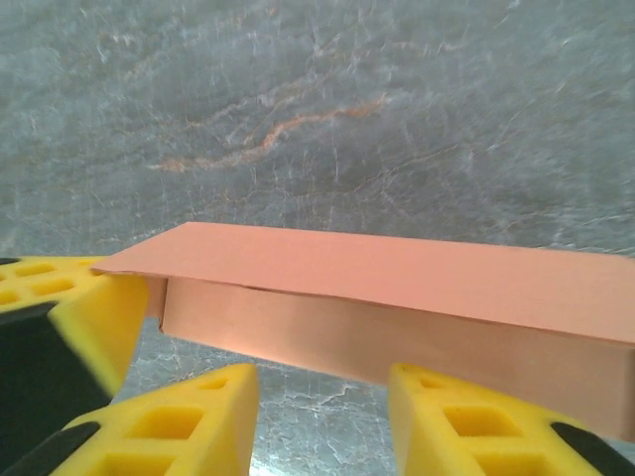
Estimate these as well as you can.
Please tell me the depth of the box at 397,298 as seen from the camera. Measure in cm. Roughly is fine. around 9 centimetres
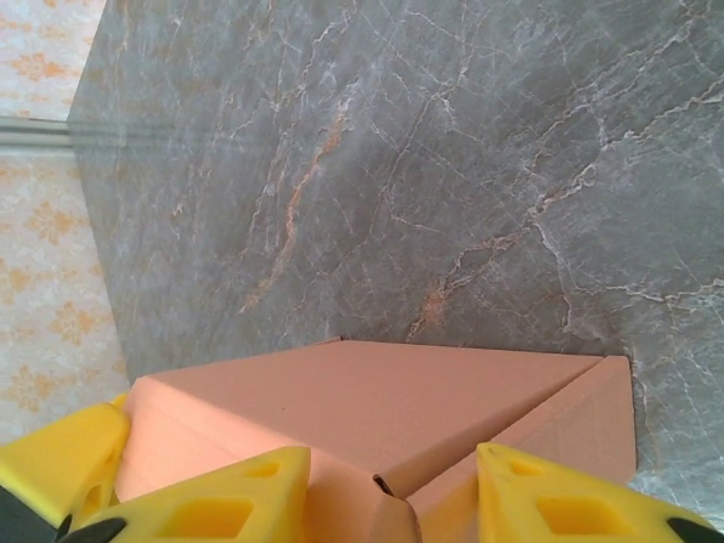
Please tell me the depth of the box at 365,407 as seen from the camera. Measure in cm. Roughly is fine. around 12 centimetres
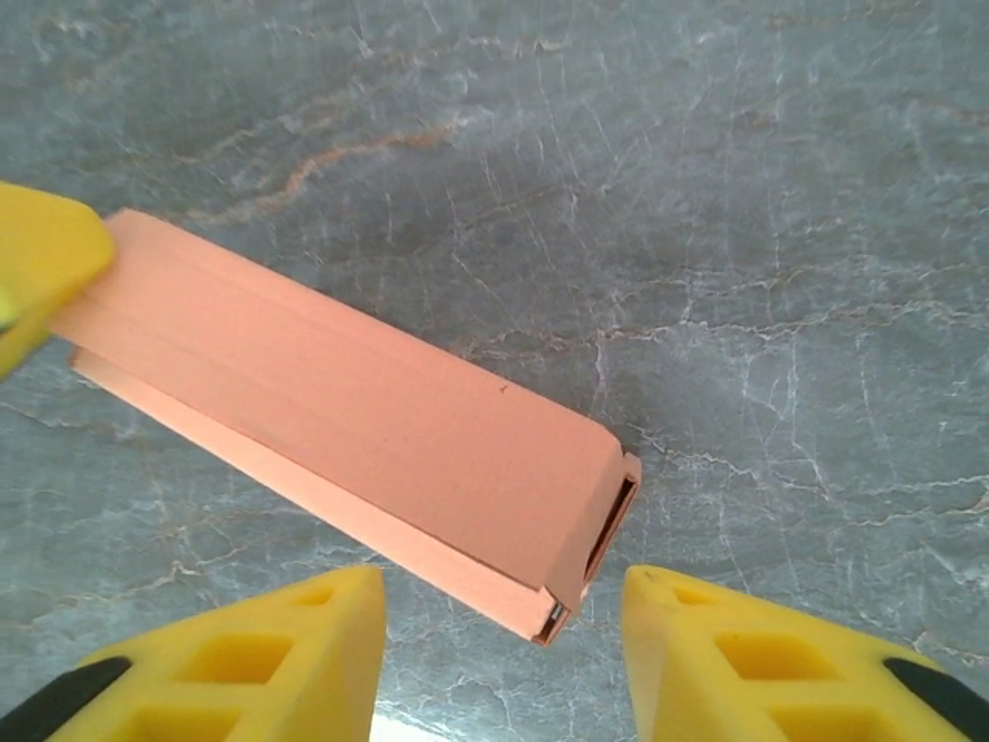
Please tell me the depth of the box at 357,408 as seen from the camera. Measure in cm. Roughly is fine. around 13 centimetres
